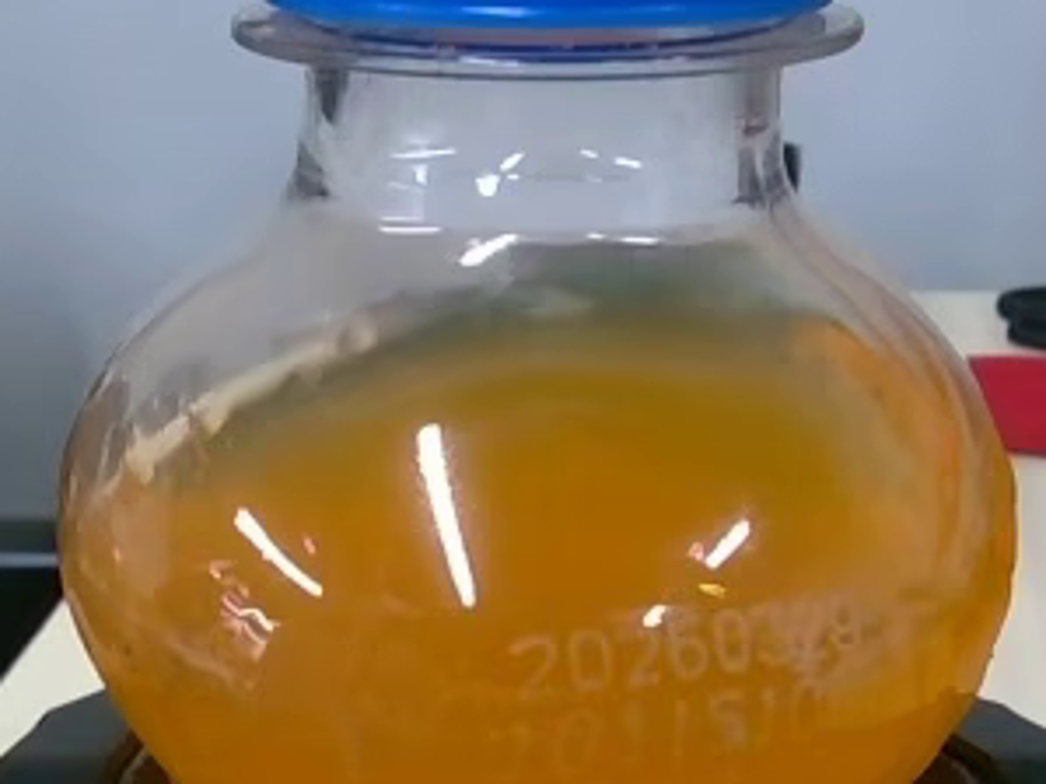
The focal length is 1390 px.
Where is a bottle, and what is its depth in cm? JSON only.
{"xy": [533, 768], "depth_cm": 7.0}
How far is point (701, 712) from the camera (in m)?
0.069
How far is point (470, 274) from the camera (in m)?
0.072
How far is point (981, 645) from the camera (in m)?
0.076
